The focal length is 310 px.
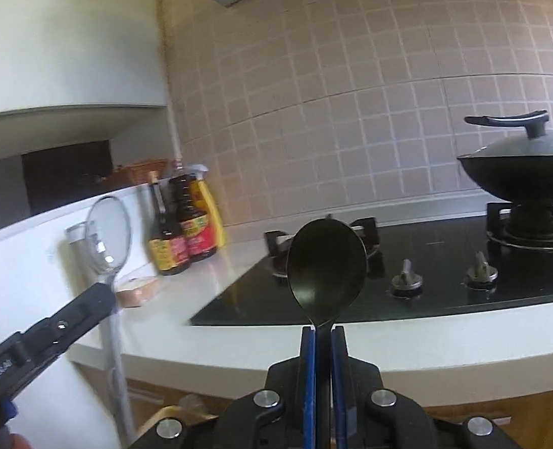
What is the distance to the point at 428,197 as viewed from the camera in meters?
0.734

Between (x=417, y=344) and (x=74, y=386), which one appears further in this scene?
(x=74, y=386)

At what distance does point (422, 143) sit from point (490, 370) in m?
0.641

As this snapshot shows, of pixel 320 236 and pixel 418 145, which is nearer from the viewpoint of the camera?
pixel 320 236

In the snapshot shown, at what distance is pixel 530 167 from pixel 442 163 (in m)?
0.393

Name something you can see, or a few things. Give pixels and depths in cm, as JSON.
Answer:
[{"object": "black spoon", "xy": [327, 263], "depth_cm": 12.1}, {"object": "lidded wok", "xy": [534, 172], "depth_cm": 32.1}, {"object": "counter", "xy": [425, 339], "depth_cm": 26.1}, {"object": "hob", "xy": [451, 279], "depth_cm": 35.9}]

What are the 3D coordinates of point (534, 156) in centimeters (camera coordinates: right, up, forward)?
(33.9, 10.6, 30.6)

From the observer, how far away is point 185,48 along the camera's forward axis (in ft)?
2.963

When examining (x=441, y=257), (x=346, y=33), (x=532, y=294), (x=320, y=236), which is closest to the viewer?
(x=320, y=236)

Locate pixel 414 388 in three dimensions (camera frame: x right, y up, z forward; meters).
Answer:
(0.121, -0.146, 0.229)

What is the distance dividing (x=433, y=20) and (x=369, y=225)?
1.960ft

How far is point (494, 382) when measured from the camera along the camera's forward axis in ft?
0.645

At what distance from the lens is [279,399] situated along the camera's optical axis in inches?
2.82

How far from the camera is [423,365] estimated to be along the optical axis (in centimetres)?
22.7

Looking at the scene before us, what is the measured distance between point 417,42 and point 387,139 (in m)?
0.288

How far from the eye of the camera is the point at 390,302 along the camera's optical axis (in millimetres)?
350

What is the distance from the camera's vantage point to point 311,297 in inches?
4.74

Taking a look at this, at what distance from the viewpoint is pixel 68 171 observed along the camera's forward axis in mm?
911
